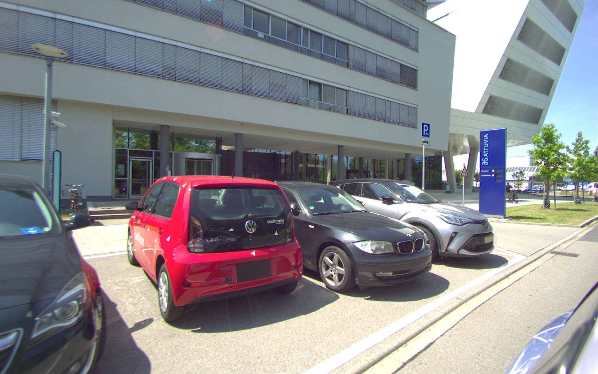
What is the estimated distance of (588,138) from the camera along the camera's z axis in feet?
79.4

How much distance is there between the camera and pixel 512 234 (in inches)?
371

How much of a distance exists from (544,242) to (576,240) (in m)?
1.54

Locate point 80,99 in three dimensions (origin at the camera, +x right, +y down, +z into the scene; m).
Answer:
(-9.46, -3.56, 13.62)

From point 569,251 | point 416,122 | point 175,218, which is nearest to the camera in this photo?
point 175,218

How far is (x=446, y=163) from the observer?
4404cm

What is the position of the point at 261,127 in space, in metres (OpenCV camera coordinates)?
(-2.06, -3.36, 19.13)

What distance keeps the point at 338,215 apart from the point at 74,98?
14.2 meters

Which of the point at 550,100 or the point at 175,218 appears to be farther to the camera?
the point at 550,100

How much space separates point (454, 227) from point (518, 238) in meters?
4.76

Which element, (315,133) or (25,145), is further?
(315,133)

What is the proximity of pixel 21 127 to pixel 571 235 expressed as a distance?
821 inches

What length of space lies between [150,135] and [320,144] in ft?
38.2

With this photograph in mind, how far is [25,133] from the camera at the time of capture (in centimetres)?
1328

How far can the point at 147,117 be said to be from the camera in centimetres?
1561

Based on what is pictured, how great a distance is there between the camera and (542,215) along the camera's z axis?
14.3m

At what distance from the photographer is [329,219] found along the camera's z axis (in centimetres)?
453

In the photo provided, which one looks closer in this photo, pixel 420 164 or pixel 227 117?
pixel 227 117

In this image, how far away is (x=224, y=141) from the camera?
22.5 metres

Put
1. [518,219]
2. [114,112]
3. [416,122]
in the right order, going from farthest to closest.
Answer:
[416,122]
[114,112]
[518,219]

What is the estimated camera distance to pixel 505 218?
1288 cm

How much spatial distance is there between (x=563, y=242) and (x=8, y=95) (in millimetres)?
20572

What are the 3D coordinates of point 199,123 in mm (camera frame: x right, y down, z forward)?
(-5261, -3136, 16956)
